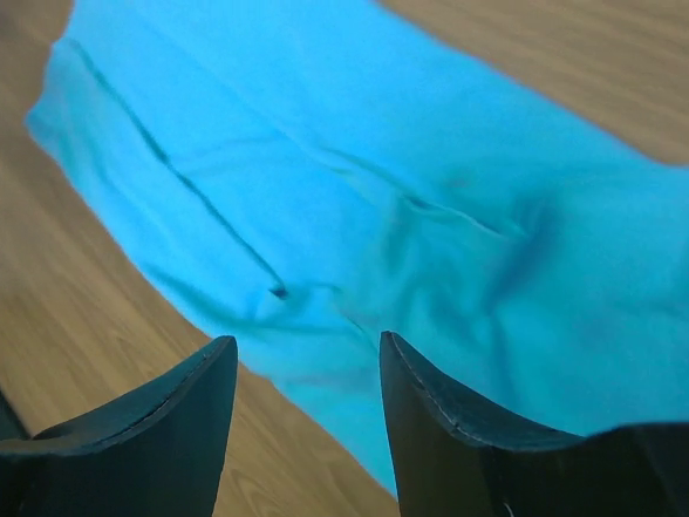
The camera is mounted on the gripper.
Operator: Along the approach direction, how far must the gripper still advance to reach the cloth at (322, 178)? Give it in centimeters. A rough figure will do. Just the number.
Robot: 15
